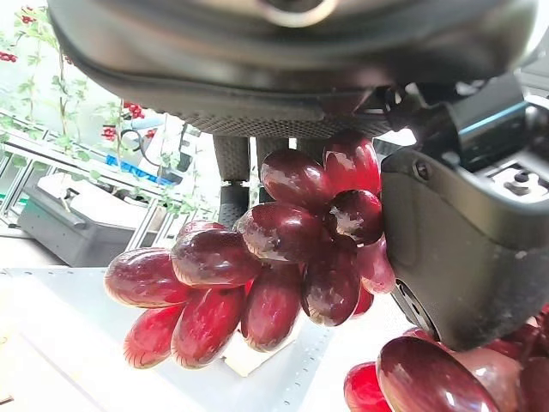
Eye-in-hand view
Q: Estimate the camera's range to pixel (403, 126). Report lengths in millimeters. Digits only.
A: 68
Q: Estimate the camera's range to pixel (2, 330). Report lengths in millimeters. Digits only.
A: 327
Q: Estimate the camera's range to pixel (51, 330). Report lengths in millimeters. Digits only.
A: 325
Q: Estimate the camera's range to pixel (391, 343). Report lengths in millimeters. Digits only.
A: 88
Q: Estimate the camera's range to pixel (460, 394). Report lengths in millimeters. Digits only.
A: 69
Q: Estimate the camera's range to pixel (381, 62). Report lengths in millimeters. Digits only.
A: 47
